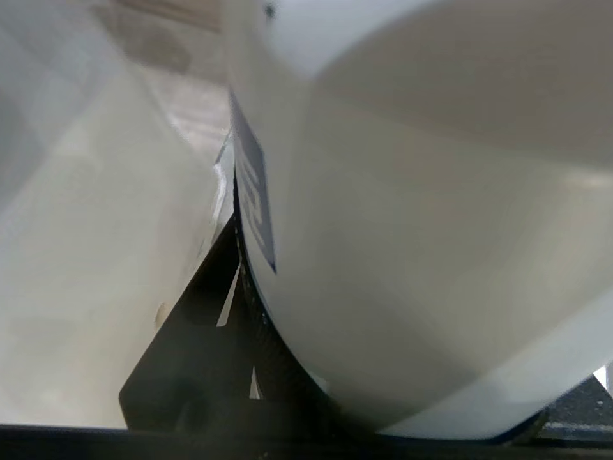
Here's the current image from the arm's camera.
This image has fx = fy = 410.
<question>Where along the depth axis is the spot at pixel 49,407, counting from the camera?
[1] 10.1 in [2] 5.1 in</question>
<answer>1</answer>
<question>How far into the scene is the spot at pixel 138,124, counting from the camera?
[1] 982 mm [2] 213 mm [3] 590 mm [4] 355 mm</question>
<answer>4</answer>
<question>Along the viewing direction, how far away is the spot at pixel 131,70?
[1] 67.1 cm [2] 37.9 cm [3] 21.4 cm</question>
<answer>2</answer>
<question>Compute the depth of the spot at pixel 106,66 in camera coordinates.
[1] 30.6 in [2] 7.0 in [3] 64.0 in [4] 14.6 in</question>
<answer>4</answer>
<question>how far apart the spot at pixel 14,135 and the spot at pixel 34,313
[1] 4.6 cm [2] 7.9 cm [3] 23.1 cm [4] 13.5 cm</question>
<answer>4</answer>
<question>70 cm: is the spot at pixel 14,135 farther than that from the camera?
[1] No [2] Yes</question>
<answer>1</answer>
